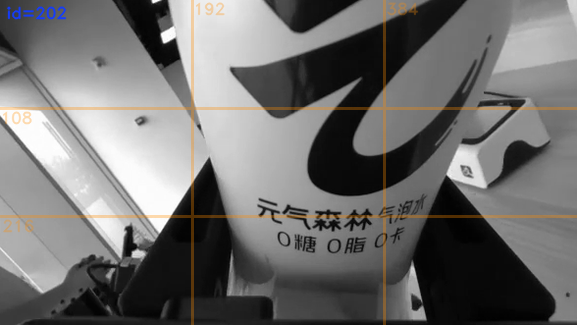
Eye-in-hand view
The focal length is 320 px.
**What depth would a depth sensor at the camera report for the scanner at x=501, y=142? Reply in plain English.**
The scanner at x=501, y=142 sits 0.38 m from the camera.

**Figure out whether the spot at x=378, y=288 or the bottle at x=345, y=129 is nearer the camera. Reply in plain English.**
In this photo, of the bottle at x=345, y=129 and the spot at x=378, y=288, the one closer to the camera is the bottle at x=345, y=129.

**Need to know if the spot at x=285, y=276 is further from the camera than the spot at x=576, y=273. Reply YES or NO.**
NO

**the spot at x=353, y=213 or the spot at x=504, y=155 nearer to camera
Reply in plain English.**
Of the spot at x=353, y=213 and the spot at x=504, y=155, the lower depth value goes to the spot at x=353, y=213.

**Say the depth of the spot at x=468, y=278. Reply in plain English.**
Relative to the camera, the spot at x=468, y=278 sits at a depth of 0.07 m.

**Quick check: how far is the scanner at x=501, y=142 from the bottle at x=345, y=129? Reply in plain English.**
distance from the scanner at x=501, y=142 to the bottle at x=345, y=129 is roughly 0.40 m

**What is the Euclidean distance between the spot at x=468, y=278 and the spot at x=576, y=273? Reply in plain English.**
Taking depth into account, the spot at x=468, y=278 and the spot at x=576, y=273 are 0.27 m apart.

